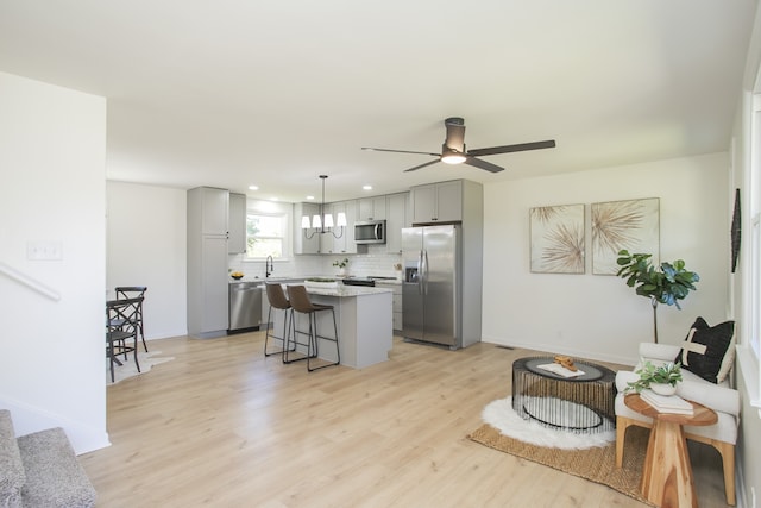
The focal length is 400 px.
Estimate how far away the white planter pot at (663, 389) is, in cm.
230.3
